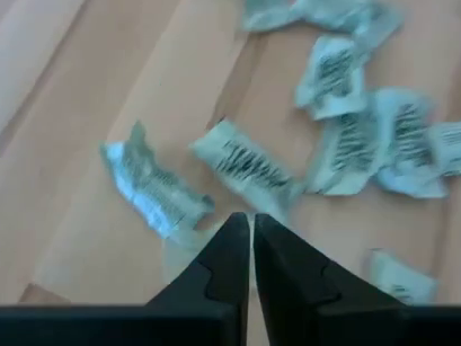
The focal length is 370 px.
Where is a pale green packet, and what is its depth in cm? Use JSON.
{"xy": [409, 174], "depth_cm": 16.2}
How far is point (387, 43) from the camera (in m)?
0.194
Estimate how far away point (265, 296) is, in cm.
8.9
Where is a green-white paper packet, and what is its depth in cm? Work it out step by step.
Pixel: (171, 206)
Opposite edges: (115, 143), (194, 227)
Apparent size = √((194 - 115)² + (227 - 143)²) = 115 px
Physical size ≈ 5.1 cm
Depth = focal length · physical size / apparent size = 370 · 5.1 / 115 = 16.4 cm
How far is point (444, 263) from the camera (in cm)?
15.9
